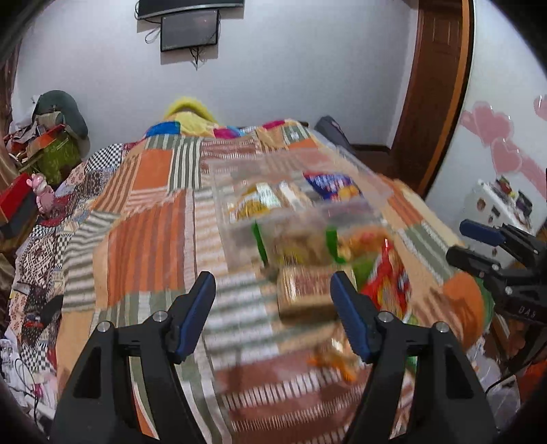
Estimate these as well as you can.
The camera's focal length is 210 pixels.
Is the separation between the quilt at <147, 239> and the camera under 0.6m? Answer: yes
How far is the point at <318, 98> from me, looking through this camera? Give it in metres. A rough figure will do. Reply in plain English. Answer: It's roughly 1.54m from the lens.
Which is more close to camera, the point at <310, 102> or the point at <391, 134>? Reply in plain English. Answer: The point at <310, 102> is in front.
